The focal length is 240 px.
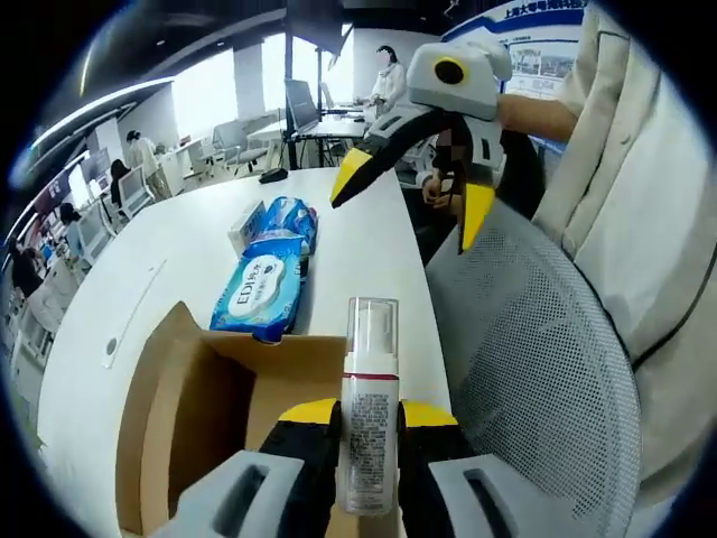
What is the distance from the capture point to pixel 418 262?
1.265 feet

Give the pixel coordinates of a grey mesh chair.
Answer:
(538,370)

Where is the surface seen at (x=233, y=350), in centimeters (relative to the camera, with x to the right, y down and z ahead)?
(-13.3, 5.7, 19.9)

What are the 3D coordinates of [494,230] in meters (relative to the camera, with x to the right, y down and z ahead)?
(0.166, -0.082, 0.274)

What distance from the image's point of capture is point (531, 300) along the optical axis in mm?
218

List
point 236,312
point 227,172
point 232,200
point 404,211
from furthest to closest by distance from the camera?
point 227,172, point 232,200, point 404,211, point 236,312

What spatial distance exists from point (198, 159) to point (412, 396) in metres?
4.55

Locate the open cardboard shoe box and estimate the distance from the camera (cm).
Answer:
[185, 420], 13.5 cm

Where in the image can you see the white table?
(134, 269)

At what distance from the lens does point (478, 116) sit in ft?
0.46

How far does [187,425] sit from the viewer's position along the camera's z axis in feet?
0.45

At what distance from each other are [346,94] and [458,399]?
4291 mm

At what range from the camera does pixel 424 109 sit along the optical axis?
151 mm

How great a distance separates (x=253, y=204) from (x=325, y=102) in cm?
161.3

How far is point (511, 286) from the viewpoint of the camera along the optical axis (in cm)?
24.7

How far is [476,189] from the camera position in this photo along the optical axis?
0.463ft

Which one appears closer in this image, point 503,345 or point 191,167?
point 503,345

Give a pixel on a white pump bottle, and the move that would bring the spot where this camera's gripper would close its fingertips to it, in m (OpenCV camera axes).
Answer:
(371,406), offset (0.004, 0.002, -0.024)

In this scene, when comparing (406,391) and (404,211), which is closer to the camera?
(406,391)

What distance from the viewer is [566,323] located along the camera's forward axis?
173 mm

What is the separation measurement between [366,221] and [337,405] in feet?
1.36
